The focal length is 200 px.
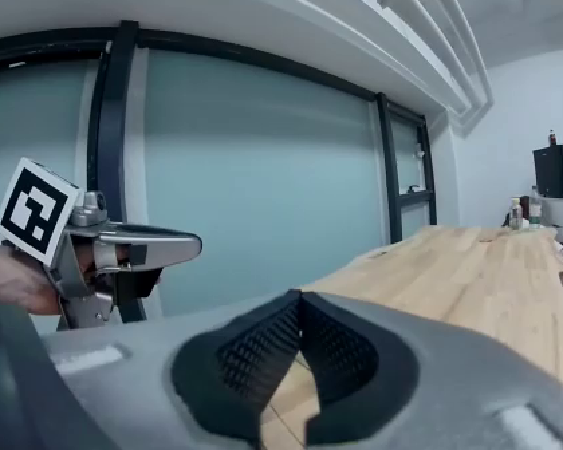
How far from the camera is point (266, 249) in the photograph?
619mm

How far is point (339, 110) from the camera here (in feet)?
2.512

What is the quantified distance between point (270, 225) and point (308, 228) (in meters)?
0.163

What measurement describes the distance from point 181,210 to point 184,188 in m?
0.056

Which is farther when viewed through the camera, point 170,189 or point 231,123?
point 231,123

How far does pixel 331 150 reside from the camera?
2.455 ft

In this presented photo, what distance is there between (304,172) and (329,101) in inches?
13.76

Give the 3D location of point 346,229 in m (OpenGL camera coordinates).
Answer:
(0.272, -0.024, -0.829)

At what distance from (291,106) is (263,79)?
5.22 inches

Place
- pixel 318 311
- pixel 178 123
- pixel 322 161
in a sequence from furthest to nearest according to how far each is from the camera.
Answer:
1. pixel 322 161
2. pixel 178 123
3. pixel 318 311

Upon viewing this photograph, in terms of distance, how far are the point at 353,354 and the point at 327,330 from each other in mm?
17

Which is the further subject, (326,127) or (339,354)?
(326,127)

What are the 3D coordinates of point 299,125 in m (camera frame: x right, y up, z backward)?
(0.060, 0.347, -0.647)

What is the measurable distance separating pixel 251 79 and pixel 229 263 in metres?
0.554

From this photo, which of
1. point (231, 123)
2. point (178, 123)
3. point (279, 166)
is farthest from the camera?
point (279, 166)

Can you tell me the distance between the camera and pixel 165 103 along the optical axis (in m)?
0.415

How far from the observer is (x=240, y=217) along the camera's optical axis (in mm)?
559

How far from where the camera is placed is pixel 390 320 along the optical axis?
0.234 ft

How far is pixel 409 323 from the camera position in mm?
66

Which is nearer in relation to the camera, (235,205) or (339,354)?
(339,354)

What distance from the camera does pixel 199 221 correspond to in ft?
1.629

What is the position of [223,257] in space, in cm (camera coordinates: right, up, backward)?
(-15.5, -8.9, -54.0)

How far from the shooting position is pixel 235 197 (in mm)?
546
